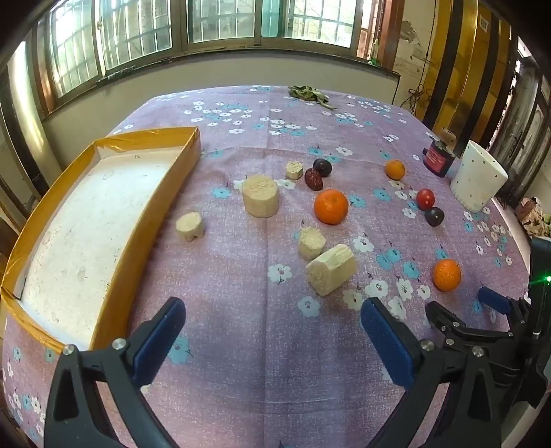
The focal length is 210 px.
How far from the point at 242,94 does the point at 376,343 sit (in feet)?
1.977

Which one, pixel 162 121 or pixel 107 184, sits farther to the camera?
pixel 162 121

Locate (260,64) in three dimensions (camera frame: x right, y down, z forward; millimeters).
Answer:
(-67, -982, 908)

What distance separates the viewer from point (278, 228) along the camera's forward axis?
0.683 ft

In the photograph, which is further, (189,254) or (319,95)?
(319,95)

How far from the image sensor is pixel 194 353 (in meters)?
0.134

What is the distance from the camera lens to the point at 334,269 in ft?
0.498

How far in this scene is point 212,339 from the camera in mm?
143

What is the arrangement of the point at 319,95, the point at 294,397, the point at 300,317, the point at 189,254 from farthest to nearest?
1. the point at 319,95
2. the point at 189,254
3. the point at 300,317
4. the point at 294,397

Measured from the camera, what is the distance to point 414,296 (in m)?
0.167

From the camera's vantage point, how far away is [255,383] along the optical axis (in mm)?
124

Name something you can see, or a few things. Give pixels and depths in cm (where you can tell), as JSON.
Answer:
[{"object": "pale blocks", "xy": [261, 195], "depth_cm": 19.8}, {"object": "tray", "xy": [62, 221]}]

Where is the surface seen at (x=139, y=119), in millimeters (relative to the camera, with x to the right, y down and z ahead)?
(-328, -293, 390)

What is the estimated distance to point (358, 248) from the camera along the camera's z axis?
0.613 feet

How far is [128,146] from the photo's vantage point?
0.921 ft

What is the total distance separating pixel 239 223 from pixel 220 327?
103 millimetres

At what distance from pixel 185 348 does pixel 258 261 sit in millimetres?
97

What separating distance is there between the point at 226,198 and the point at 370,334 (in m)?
0.194
